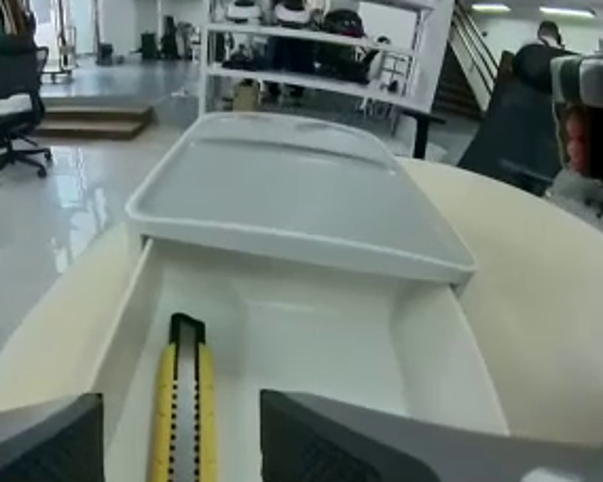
**Depth-wise, the surface at column 13, row 117 or the surface at column 151, row 136: which comes first?**
surface at column 13, row 117

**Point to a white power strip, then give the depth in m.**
not found

**Find an office chair and give the pixel.**
column 7, row 123

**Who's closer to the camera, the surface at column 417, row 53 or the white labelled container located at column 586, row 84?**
no white labelled container in view

